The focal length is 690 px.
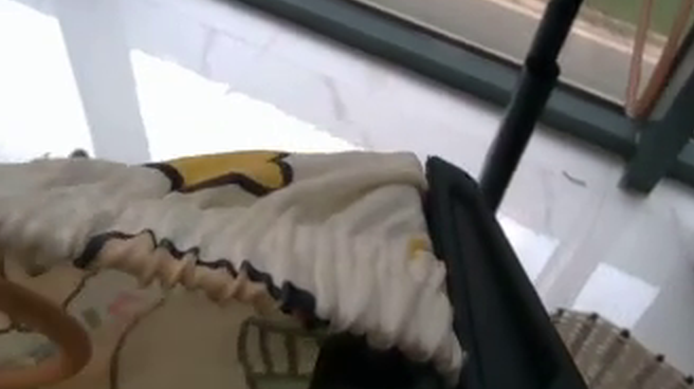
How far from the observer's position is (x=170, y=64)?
4.702 feet

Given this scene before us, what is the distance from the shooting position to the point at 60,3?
1.503 metres

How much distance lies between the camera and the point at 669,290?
125.5 cm

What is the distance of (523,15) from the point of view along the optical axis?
54.01 inches

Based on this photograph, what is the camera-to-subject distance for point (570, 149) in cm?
140.1

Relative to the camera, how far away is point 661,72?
1321mm

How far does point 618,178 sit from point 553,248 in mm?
234

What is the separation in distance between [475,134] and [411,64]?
0.693 ft

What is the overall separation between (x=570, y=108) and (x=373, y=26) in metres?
0.451

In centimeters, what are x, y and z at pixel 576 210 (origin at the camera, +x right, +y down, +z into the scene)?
(44.6, 3.0, 132.5)

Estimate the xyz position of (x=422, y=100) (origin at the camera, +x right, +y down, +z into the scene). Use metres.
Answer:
(0.155, -0.196, 1.423)

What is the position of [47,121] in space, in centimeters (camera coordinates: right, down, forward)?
(-58.5, -14.3, 134.0)

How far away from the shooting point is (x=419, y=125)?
139.0 cm

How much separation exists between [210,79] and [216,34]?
122mm

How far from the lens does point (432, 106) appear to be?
4.644ft

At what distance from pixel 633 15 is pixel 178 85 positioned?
89.9 cm

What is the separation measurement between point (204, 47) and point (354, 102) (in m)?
0.345

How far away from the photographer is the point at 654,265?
1282mm
